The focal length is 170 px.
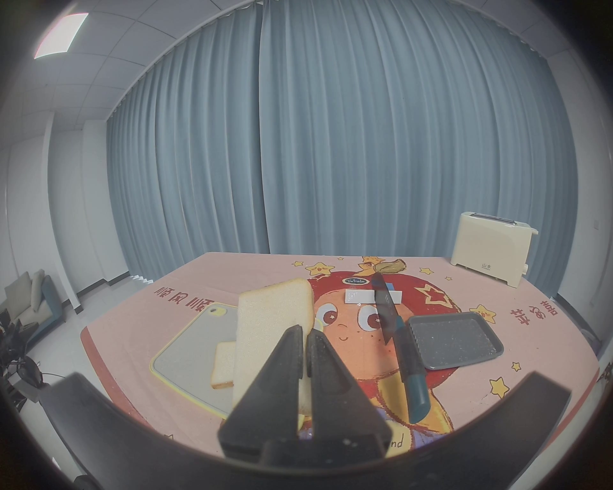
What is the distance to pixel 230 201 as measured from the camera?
1.102 m

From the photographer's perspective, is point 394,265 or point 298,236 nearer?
point 394,265

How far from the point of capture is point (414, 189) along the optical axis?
0.850m

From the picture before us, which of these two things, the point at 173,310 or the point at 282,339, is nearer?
the point at 282,339

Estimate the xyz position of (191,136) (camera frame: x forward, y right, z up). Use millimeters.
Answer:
(1010, -922, 869)

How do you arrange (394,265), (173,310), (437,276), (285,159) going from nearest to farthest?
(173,310), (437,276), (394,265), (285,159)

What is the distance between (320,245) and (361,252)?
10.79 inches

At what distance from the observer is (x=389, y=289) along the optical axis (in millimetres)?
350

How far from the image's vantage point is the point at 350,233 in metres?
1.015

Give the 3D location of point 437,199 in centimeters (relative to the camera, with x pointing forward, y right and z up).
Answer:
(82.7, 79.6, 28.1)

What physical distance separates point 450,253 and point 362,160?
84.3 cm

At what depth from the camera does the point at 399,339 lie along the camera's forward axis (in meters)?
0.162

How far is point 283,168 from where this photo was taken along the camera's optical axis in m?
0.986

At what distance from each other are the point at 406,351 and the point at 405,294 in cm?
21.1

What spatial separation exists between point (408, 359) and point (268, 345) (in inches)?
5.87

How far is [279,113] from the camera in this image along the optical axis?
0.875 m

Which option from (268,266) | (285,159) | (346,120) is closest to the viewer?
(268,266)

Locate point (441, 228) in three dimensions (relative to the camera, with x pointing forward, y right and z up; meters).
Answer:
(0.892, 0.875, 0.111)

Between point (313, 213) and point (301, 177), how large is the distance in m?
0.238

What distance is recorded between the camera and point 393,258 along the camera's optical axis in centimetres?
50.5

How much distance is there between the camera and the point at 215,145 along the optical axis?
3.331 feet

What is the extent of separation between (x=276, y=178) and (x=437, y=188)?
100.3 cm

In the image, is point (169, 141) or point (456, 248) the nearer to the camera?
point (456, 248)
